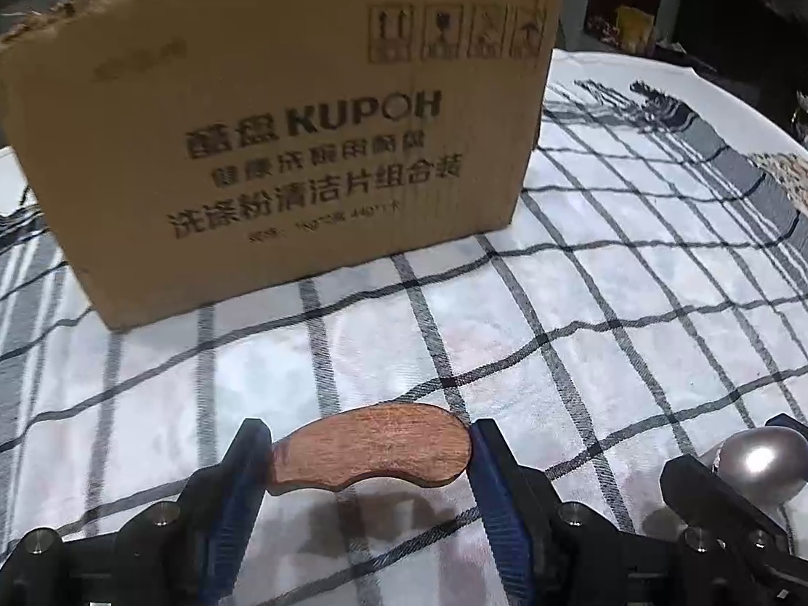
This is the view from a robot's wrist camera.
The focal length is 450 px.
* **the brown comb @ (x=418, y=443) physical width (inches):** 0.7
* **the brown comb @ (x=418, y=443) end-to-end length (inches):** 2.1
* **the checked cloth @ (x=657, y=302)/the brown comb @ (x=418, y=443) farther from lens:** checked cloth
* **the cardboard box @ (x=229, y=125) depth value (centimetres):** 14.6
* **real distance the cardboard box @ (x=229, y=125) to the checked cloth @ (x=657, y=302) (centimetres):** 23.5
